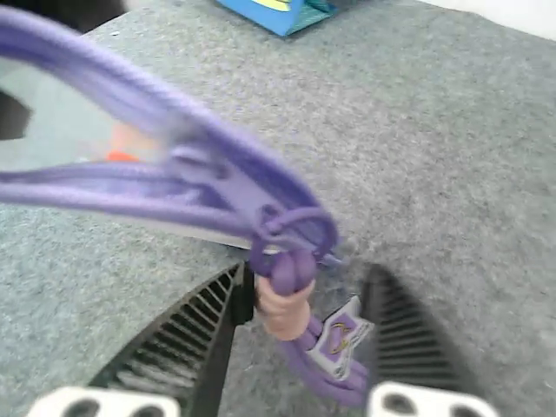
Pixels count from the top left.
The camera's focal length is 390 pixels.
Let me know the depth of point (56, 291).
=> Around 279 mm.
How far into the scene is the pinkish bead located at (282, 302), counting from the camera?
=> Around 121 mm.
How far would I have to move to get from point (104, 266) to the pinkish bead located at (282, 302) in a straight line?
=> Around 211 mm.
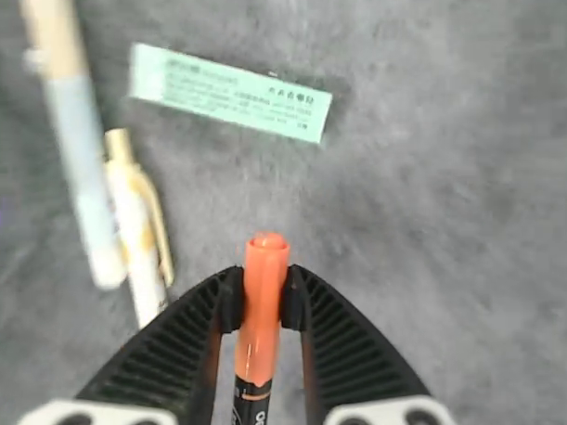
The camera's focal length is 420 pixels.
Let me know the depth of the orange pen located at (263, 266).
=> Around 119 mm.
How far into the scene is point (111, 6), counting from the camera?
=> Around 132 mm.
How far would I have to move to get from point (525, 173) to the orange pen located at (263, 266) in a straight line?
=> Around 103 mm.
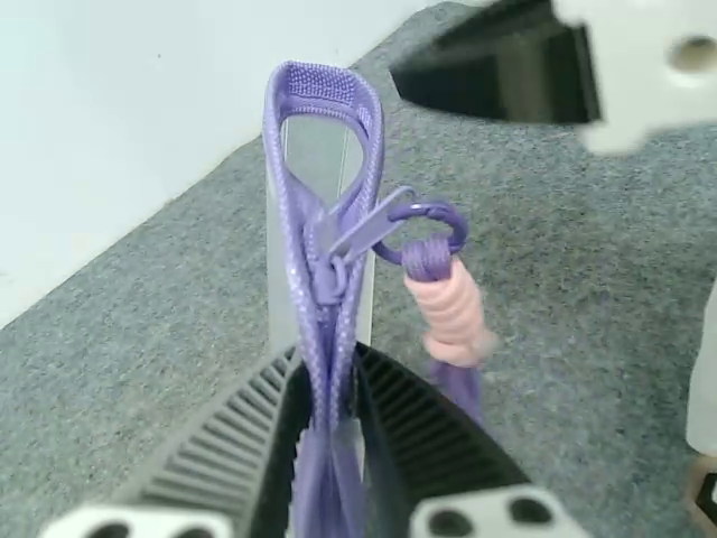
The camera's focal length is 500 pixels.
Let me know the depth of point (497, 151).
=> Around 453 mm.
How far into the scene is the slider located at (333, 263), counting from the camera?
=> Around 130 mm.
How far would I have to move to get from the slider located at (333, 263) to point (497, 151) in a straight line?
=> Around 365 mm.
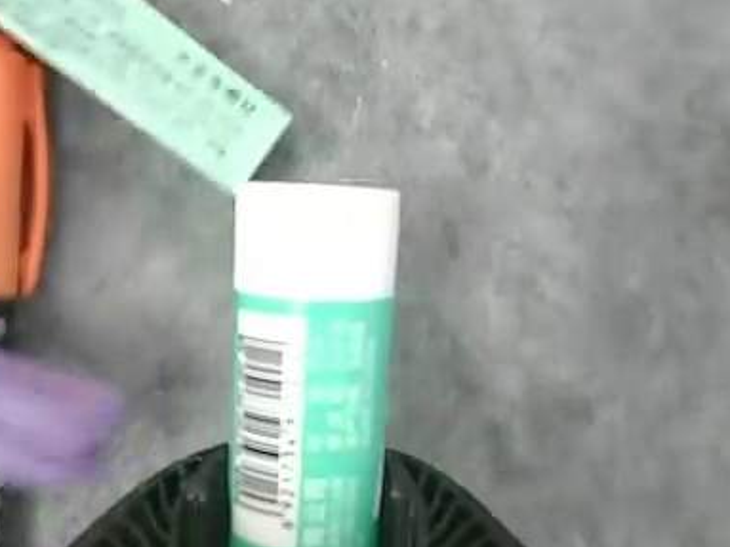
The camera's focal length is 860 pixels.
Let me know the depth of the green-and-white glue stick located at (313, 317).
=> Around 109 mm.
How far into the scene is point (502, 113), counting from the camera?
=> Around 162 mm.
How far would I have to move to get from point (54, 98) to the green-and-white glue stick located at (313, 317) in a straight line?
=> Around 68 mm.
